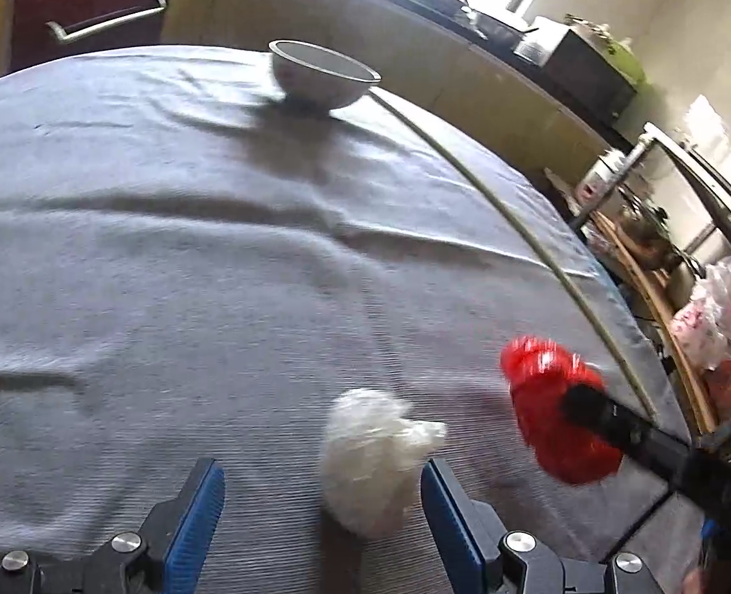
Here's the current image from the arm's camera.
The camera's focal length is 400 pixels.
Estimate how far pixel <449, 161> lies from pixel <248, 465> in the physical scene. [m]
About 0.408 m.
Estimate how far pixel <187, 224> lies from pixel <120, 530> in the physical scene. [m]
About 0.158 m.
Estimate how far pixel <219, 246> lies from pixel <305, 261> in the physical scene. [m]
About 0.049 m.
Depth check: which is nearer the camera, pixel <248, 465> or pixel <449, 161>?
Pixel <248, 465>.
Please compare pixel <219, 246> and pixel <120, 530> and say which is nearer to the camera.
Pixel <120, 530>.
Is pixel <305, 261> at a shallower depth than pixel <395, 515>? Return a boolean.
False
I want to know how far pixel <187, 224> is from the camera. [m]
About 0.200 m.
